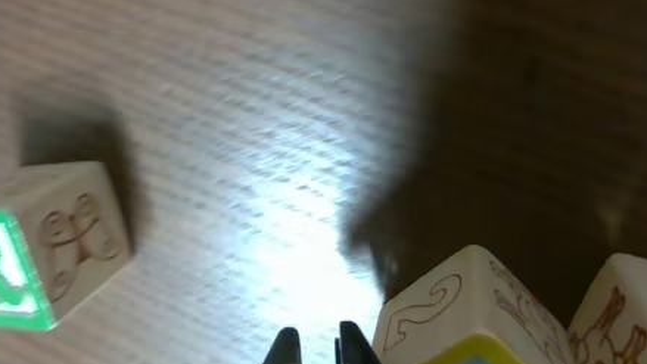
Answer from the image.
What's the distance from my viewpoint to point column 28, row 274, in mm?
Approximately 98mm.

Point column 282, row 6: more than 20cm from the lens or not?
no

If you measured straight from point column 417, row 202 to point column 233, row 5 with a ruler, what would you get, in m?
Somewhere around 0.056m.

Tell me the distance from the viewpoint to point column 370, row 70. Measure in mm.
It's 95mm away.

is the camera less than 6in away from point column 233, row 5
yes

